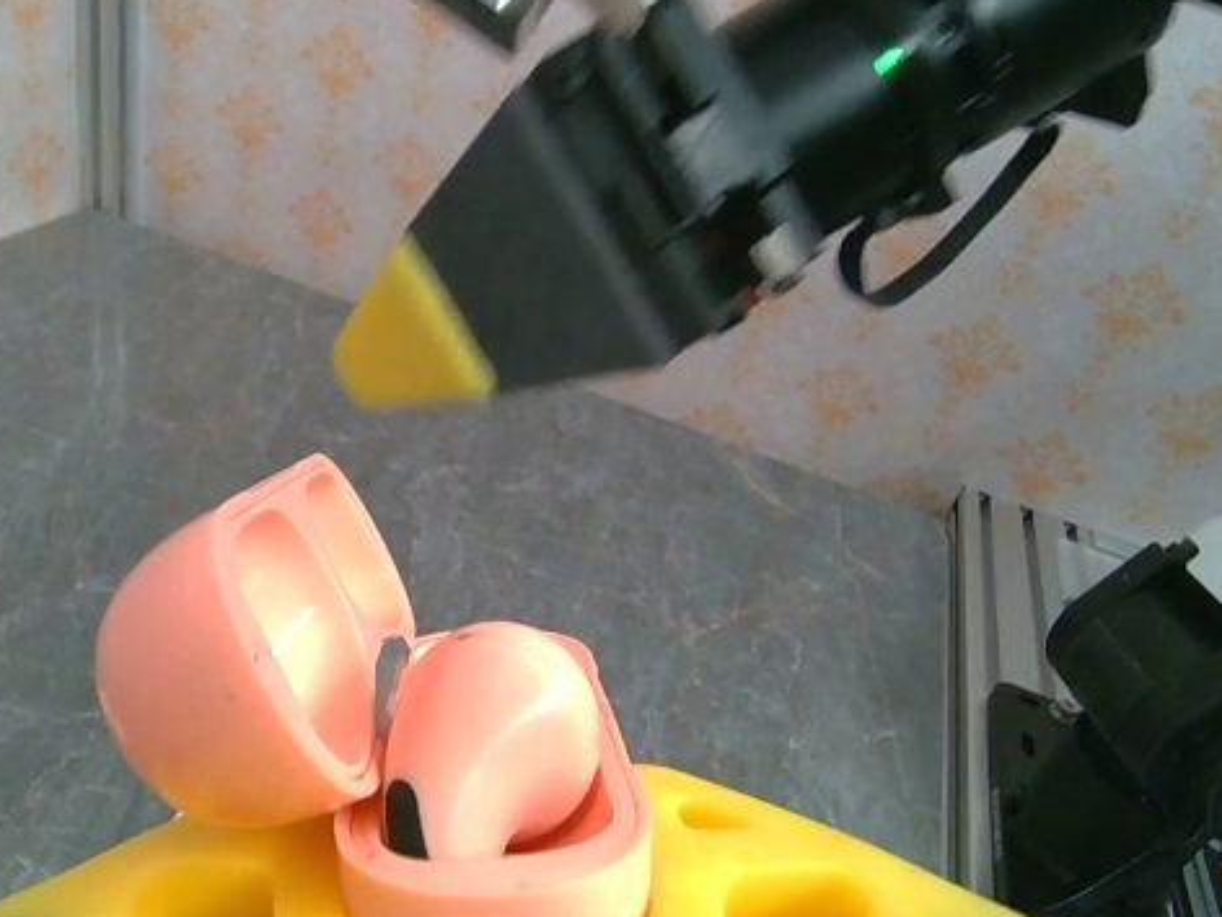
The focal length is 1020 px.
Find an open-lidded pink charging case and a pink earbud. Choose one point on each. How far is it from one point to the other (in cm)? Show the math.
Open-lidded pink charging case: pixel (244, 635), depth ≈ 5.9 cm
Pink earbud: pixel (490, 744), depth ≈ 6.7 cm
Offset across the image ≈ 1.7 cm
Depth offset = 6.7 − 5.9 = 0.8 cm
Distance = √(offset across the image² + depth offset²) = √(1.7² + 0.8²) = 1.9 cm
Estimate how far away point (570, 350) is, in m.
0.194
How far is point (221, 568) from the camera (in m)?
0.062
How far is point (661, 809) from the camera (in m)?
0.076
